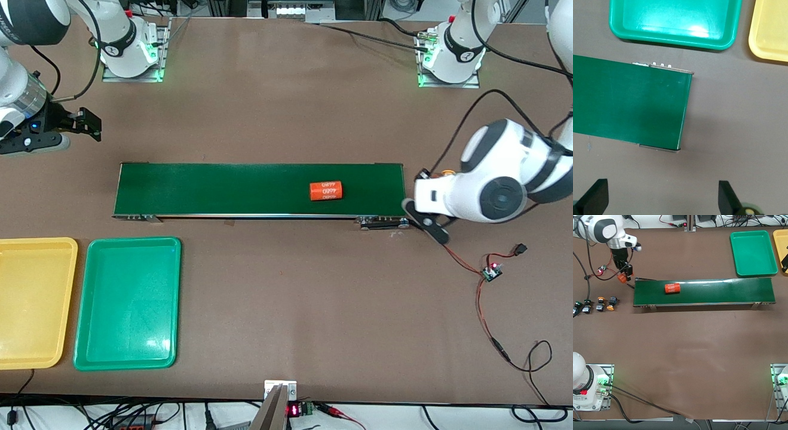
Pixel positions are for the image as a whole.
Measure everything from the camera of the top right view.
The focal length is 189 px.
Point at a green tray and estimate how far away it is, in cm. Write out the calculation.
Position in the image: (675, 21)
Edges: (609, 24), (737, 24)
Apparent size = 737 - 609 = 128 px
Real size: about 25.3 cm
Depth = focal length * real size / apparent size = 189 * 25.3 / 128 = 37.4 cm
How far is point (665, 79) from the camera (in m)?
0.343
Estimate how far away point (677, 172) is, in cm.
45.7
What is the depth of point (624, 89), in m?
0.348
